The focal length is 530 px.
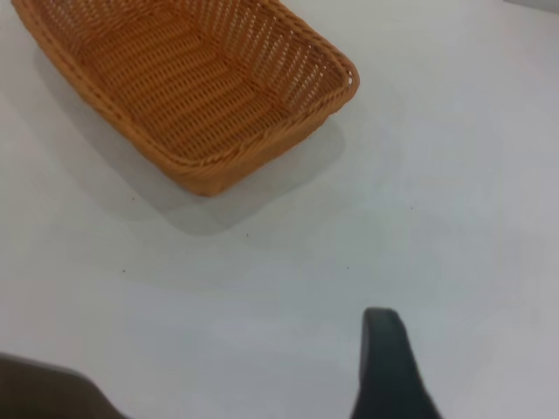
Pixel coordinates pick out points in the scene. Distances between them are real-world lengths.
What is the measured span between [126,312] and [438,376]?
25.8 centimetres

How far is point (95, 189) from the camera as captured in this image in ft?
1.598

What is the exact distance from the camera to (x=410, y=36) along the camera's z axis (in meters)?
0.639

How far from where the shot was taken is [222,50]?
564 mm

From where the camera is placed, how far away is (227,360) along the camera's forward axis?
0.422 metres

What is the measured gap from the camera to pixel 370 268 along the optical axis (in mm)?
476

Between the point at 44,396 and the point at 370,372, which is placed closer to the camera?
the point at 370,372

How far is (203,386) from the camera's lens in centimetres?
41.0

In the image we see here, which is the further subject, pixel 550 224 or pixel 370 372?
pixel 550 224

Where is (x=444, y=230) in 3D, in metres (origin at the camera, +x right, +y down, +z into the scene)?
(0.160, 0.016, 0.505)

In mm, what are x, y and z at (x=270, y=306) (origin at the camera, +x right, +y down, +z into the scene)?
(-4, 79, 448)

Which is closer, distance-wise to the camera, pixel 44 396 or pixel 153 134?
pixel 44 396

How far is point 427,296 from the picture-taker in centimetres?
46.8

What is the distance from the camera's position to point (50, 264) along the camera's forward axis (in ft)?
1.467

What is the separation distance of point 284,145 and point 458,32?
317 millimetres

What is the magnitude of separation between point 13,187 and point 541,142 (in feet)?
1.740

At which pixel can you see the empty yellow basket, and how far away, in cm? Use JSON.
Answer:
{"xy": [188, 83], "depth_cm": 54.5}

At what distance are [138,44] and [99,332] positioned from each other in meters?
0.305
